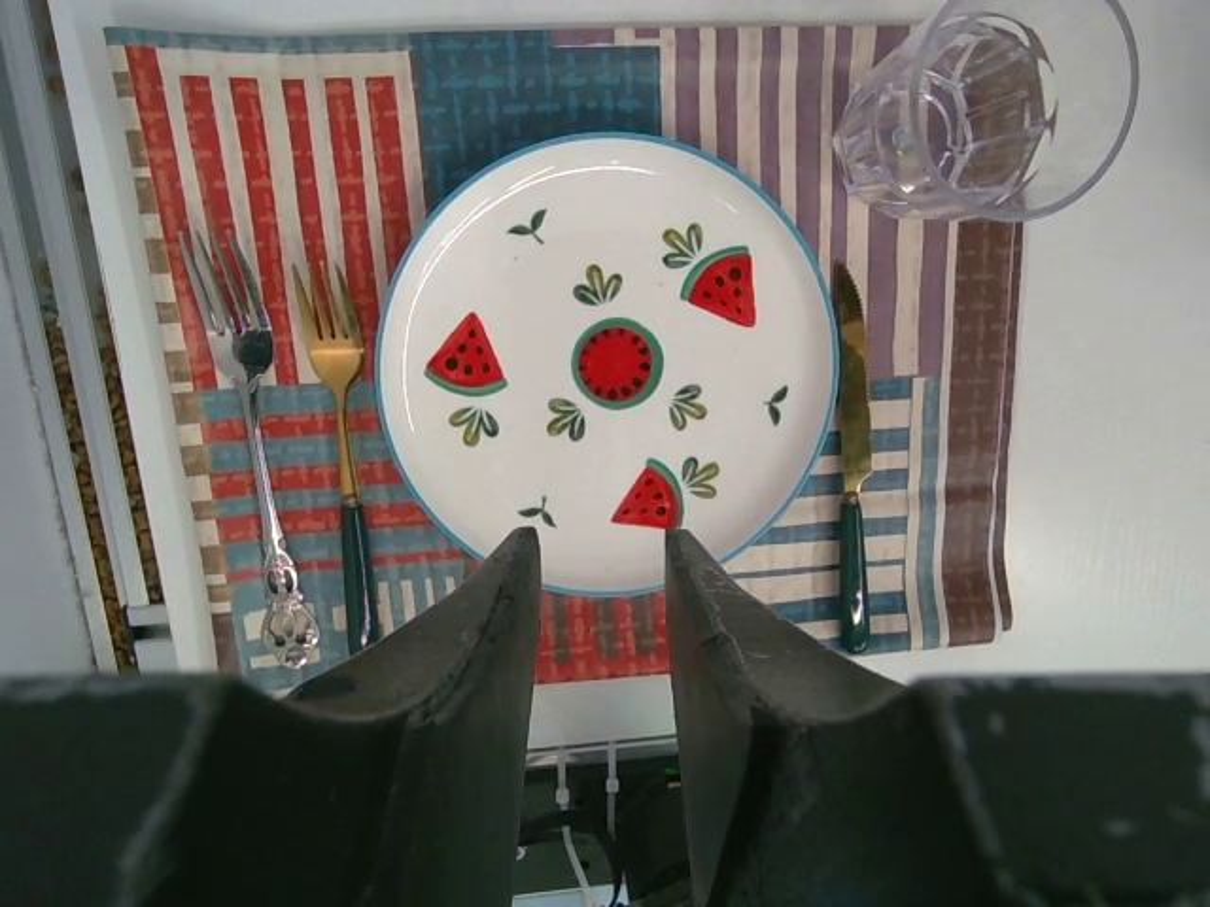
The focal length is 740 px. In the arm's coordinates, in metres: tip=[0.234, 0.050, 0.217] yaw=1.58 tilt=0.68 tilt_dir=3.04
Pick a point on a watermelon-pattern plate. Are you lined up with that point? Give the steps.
Watermelon-pattern plate: at (607, 339)
Going straight down, the gripper lands at: (569, 410)
Error right in the picture ≈ 0.017 m
Error up in the picture ≈ 0.033 m
Picture right, in the arm's axes = (cos(yaw), sin(yaw)) = (cos(1.58), sin(1.58)) = (-0.009, 1.000)
Picture up, in the arm's axes = (-sin(yaw), cos(yaw)) = (-1.000, -0.009)
Move = error right × picture right + error up × picture up = 0.017 × (-0.009, 1.000) + 0.033 × (-1.000, -0.009) = (-0.033, 0.017) m
Target = tip + move = (0.234, 0.050) + (-0.033, 0.017) = (0.201, 0.067) m
Length of the move = √((-0.033)² + 0.017²) = 0.037 m
Lined up (within 0.02 m)? 0.037 ≥ 0.02, so no
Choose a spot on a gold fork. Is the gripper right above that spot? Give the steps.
Gold fork: at (329, 320)
Going straight down, the gripper lands at: (569, 410)
Error right in the picture ≈ -0.106 m
Error up in the picture ≈ 0.043 m
Picture right, in the arm's axes = (cos(yaw), sin(yaw)) = (cos(1.58), sin(1.58)) = (-0.009, 1.000)
Picture up, in the arm's axes = (-sin(yaw), cos(yaw)) = (-1.000, -0.009)
Move = error right × picture right + error up × picture up = -0.106 × (-0.009, 1.000) + 0.043 × (-1.000, -0.009) = (-0.042, -0.106) m
Target = tip + move = (0.234, 0.050) + (-0.042, -0.106) = (0.192, -0.056) m
Length of the move = √((-0.042)² + (-0.106)²) = 0.114 m
Lined up (within 0.02 m)? 0.114 ≥ 0.02, so no
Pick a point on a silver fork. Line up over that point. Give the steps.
Silver fork: at (224, 291)
Going straight down, the gripper lands at: (569, 410)
Error right in the picture ≈ -0.147 m
Error up in the picture ≈ 0.056 m
Picture right, in the arm's axes = (cos(yaw), sin(yaw)) = (cos(1.58), sin(1.58)) = (-0.009, 1.000)
Picture up, in the arm's axes = (-sin(yaw), cos(yaw)) = (-1.000, -0.009)
Move = error right × picture right + error up × picture up = -0.147 × (-0.009, 1.000) + 0.056 × (-1.000, -0.009) = (-0.055, -0.148) m
Target = tip + move = (0.234, 0.050) + (-0.055, -0.148) = (0.179, -0.098) m
Length of the move = √((-0.055)² + (-0.148)²) = 0.158 m
Lined up already (within 0.02 m)? 0.158 ≥ 0.02, so no
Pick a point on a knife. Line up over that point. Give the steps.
Knife: at (855, 378)
Going straight down, the gripper lands at: (569, 410)
Error right in the picture ≈ 0.138 m
Error up in the picture ≈ 0.012 m
Picture right, in the arm's axes = (cos(yaw), sin(yaw)) = (cos(1.58), sin(1.58)) = (-0.009, 1.000)
Picture up, in the arm's axes = (-sin(yaw), cos(yaw)) = (-1.000, -0.009)
Move = error right × picture right + error up × picture up = 0.138 × (-0.009, 1.000) + 0.012 × (-1.000, -0.009) = (-0.013, 0.138) m
Target = tip + move = (0.234, 0.050) + (-0.013, 0.138) = (0.221, 0.188) m
Length of the move = √((-0.013)² + 0.138²) = 0.139 m
Lined up already (within 0.02 m)? 0.139 ≥ 0.02, so no
